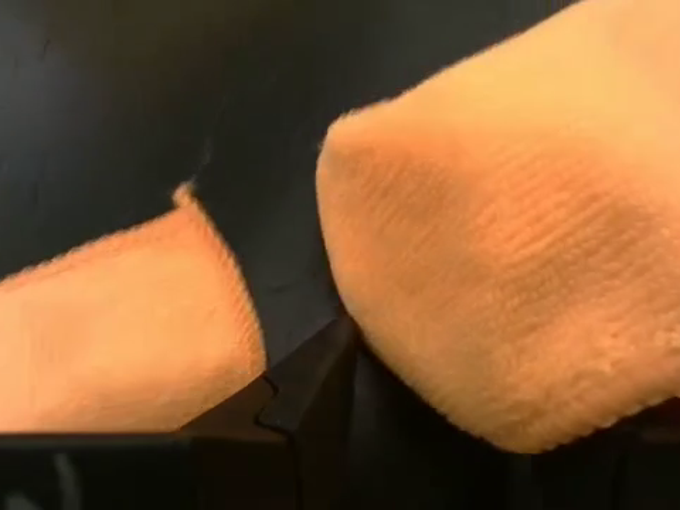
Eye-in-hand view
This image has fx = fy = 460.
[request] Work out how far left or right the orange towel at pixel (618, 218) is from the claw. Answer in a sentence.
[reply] The side-to-side move that centers the gripper on the orange towel at pixel (618, 218) is 2.4 centimeters right.
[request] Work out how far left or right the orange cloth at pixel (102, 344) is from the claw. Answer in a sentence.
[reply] The side-to-side move that centers the gripper on the orange cloth at pixel (102, 344) is 7.6 centimeters left.
